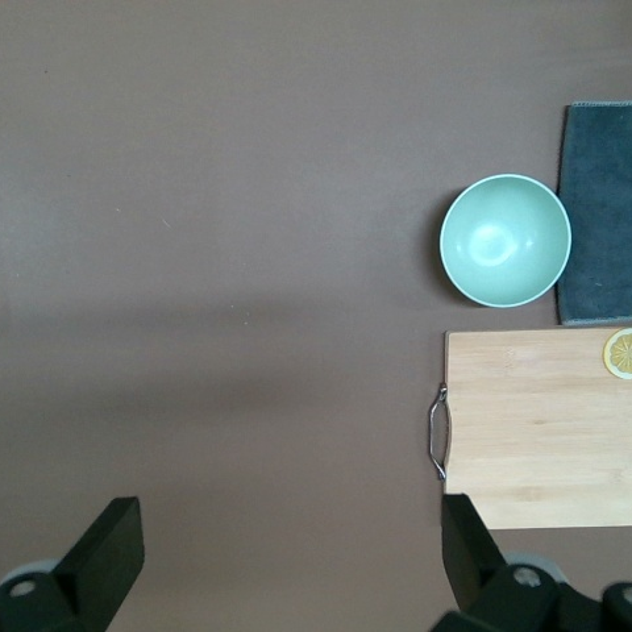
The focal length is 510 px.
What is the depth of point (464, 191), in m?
0.511
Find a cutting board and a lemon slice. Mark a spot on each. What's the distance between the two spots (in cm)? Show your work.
Cutting board: pixel (551, 437), depth: about 58.3 cm
Lemon slice: pixel (630, 356), depth: about 56.8 cm
Offset in the image plane: about 12.6 cm
Depth offset = 58.3 - 56.8 = 1.5 cm
Straight-line distance = sqrt(offset in the image plane^2 + depth offset^2) = sqrt(12.6^2 + 1.5^2) = 12.7 cm
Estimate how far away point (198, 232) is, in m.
0.562
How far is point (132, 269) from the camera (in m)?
0.567
